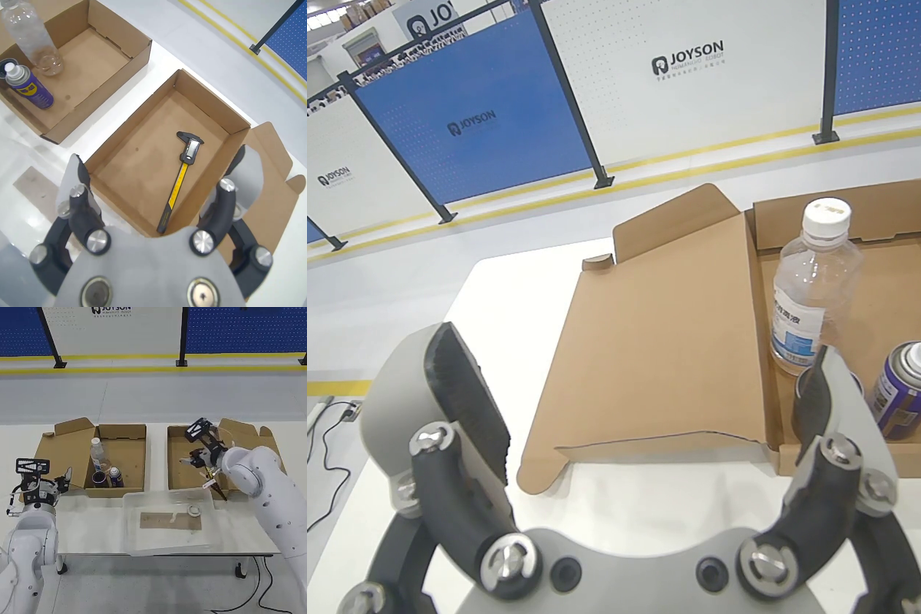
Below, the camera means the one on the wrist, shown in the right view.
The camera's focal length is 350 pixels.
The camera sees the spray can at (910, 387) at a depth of 237mm.
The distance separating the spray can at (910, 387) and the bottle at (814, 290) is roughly 93mm.
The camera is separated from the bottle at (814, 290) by 262mm.
